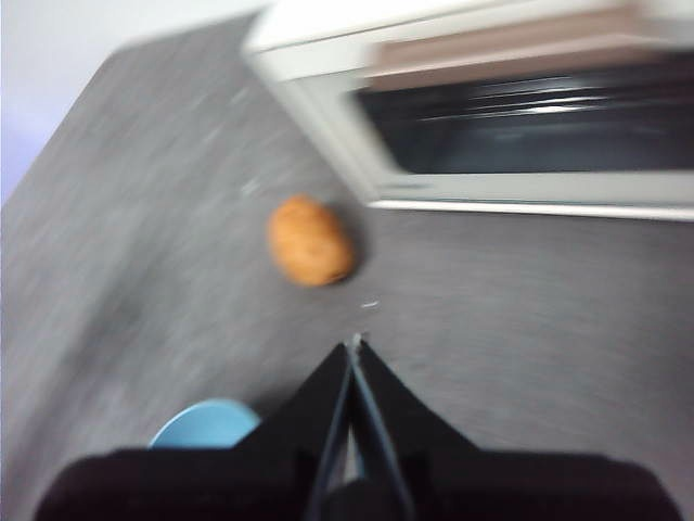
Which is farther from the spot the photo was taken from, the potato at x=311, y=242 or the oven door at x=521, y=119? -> The potato
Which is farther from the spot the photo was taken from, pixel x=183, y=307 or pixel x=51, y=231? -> Pixel x=51, y=231
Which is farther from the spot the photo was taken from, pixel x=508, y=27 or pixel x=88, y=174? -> Pixel x=88, y=174
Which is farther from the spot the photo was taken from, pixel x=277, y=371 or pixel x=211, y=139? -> Pixel x=211, y=139
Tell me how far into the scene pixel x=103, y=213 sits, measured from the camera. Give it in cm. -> 64.5 cm
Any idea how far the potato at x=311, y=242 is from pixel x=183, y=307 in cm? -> 17.8 cm
